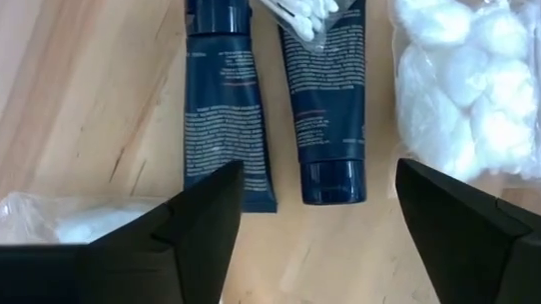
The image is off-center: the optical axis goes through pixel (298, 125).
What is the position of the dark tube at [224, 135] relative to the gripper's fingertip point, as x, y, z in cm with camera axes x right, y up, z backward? (-4.3, 1.3, -3.6)
